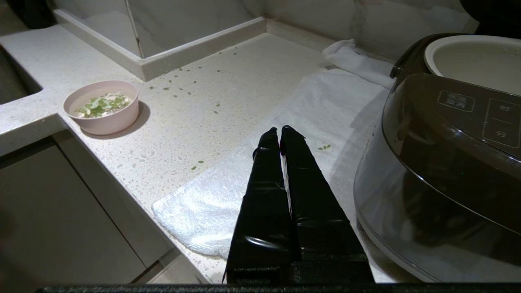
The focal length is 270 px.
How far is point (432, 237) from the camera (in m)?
0.221
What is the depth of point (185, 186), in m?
0.379
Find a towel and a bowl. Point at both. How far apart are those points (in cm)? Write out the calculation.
Towel: at (331, 108), depth: about 51.9 cm
Bowl: at (103, 125), depth: about 43.9 cm
Gap in the image plane: about 40.2 cm
Depth gap = 51.9 - 43.9 = 8.0 cm
Total distance = sqrt(gap in the image plane^2 + depth gap^2) = sqrt(40.2^2 + 8.0^2) = 41.0 cm
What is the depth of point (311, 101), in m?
0.535
